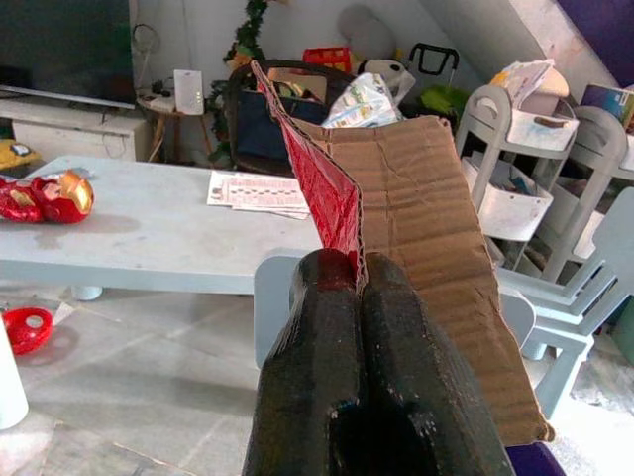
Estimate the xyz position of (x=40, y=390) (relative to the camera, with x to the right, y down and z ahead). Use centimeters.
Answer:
(-67.2, 35.9, 96.3)

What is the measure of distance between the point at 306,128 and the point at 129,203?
86.8 centimetres

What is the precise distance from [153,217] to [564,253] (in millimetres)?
1292

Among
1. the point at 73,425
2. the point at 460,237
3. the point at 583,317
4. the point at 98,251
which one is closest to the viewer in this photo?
the point at 460,237

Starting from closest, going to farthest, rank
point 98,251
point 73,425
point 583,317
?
point 98,251 < point 73,425 < point 583,317

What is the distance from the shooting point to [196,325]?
4.006ft

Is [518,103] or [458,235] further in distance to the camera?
[518,103]

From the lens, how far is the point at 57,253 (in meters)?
0.72

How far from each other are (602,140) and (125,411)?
154.1cm

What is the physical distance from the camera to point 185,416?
0.96 m

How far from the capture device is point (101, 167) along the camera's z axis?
104.5cm

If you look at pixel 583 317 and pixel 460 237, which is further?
pixel 583 317

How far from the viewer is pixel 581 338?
1071 mm

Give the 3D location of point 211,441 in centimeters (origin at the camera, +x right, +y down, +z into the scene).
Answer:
(-24.9, 46.1, 92.0)

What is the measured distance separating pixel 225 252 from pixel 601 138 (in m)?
1.20

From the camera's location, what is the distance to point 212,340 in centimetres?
117.9

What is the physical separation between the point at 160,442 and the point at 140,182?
61.4 centimetres

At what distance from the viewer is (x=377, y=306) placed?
0.07m

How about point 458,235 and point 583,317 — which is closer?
point 458,235

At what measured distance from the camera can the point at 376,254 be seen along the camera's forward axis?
0.12 m

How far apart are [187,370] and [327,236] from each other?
1049 millimetres

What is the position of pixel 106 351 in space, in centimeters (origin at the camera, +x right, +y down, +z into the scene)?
(-57.8, 30.0, 108.5)

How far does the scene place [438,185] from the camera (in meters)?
0.15
